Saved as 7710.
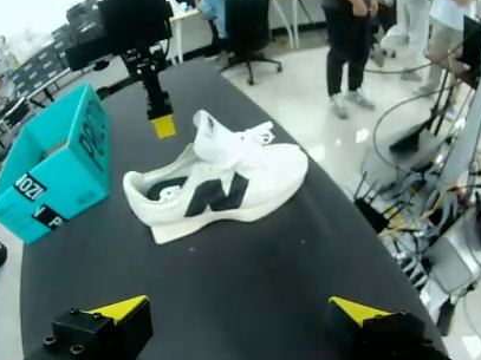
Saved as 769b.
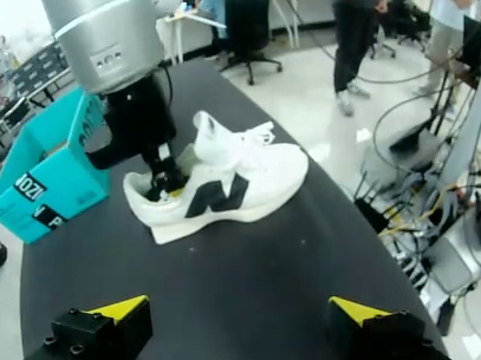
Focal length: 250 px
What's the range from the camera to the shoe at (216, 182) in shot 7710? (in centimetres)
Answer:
34.9
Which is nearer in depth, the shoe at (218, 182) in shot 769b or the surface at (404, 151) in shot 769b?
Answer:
shoe at (218, 182) in shot 769b
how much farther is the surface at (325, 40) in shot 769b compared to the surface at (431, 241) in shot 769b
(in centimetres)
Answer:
211.1
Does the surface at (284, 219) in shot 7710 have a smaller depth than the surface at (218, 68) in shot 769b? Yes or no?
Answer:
yes
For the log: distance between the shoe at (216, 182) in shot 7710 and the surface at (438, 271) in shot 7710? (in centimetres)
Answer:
101.8
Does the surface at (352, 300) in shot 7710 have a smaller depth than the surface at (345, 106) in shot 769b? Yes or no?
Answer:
yes
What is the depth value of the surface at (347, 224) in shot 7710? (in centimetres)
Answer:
35.7
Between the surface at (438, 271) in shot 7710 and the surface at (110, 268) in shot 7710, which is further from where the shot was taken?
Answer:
surface at (438, 271) in shot 7710
